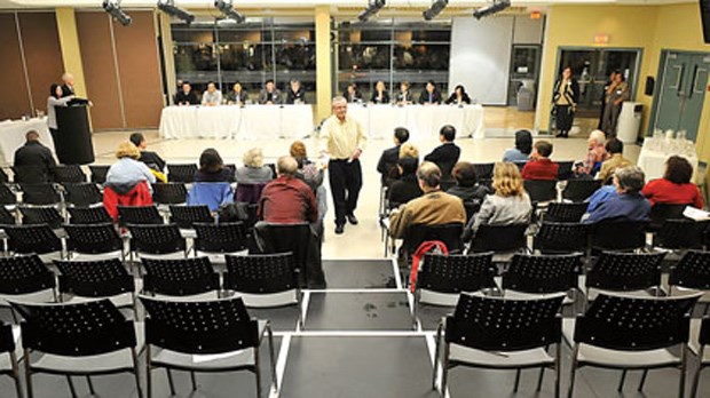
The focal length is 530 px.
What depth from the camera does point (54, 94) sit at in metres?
10.2

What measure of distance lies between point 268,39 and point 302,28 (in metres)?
1.18

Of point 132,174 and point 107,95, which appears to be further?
point 107,95

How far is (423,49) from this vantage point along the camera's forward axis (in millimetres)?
17750

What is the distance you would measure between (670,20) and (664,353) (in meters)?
11.0

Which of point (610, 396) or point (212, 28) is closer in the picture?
point (610, 396)

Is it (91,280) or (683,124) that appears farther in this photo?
(683,124)

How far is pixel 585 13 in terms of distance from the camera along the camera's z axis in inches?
479

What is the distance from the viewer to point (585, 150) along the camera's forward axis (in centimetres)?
1140

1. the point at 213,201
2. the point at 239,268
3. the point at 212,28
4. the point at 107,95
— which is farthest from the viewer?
the point at 212,28

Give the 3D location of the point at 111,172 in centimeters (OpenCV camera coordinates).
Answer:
(-246, -27, 532)

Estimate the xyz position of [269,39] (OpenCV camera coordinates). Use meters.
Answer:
(-2.78, -5.20, 17.17)

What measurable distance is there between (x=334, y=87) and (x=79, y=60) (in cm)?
775

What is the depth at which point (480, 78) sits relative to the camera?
58.6 ft

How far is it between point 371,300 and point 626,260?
200 centimetres

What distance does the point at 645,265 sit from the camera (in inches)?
143

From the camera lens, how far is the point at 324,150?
6.30 meters

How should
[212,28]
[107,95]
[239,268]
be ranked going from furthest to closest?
[212,28]
[107,95]
[239,268]

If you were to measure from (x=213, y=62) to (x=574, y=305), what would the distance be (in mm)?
15336

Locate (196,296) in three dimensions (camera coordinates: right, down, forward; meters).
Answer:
(-1.12, 0.69, 3.72)

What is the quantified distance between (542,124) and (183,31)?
37.2 feet

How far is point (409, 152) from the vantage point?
17.6ft

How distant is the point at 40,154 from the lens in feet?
23.1
